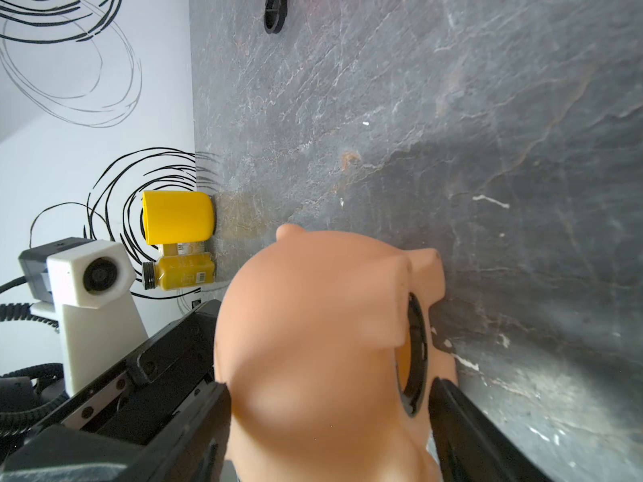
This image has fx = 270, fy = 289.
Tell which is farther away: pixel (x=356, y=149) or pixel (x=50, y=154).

pixel (x=50, y=154)

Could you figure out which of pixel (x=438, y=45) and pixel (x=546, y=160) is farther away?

pixel (x=438, y=45)

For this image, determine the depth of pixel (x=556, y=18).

0.095 m

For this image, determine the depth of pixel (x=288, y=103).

0.251 m

